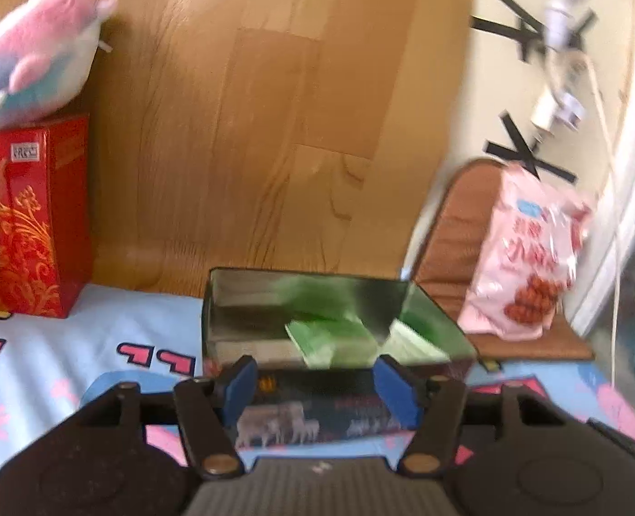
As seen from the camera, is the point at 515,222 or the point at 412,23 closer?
the point at 412,23

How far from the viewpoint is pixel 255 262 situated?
0.424 metres

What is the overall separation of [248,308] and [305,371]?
12.8 centimetres

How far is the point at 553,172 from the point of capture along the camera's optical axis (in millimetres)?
432

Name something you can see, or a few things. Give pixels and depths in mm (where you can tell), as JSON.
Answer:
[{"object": "green packets", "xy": [335, 335]}, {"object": "tin", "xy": [312, 308], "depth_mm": 319}]

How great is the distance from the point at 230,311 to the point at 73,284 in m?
0.186

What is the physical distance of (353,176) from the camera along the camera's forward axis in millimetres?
382

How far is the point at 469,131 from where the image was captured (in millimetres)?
387

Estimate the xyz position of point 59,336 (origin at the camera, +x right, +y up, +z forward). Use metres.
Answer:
(-0.247, -0.069, 0.248)

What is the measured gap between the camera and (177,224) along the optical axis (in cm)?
37.6

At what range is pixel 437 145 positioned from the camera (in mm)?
371

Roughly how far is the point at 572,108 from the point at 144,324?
0.568m

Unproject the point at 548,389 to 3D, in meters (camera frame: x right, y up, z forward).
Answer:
(0.287, -0.156, 0.324)

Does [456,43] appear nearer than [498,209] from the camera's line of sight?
Yes

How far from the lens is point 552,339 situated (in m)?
0.428

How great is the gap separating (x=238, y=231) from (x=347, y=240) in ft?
0.448

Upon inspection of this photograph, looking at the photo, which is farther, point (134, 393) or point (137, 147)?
point (137, 147)

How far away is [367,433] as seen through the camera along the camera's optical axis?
23.3 centimetres
